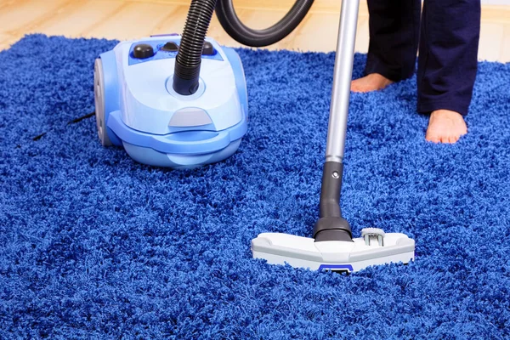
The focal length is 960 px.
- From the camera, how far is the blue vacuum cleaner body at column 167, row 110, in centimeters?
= 182.4
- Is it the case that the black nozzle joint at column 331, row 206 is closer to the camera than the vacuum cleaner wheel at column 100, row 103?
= yes
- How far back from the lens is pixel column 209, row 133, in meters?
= 1.860
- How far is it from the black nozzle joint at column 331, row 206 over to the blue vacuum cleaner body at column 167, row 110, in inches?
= 14.8
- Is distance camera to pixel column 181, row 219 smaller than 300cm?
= yes
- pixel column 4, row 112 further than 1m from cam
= yes
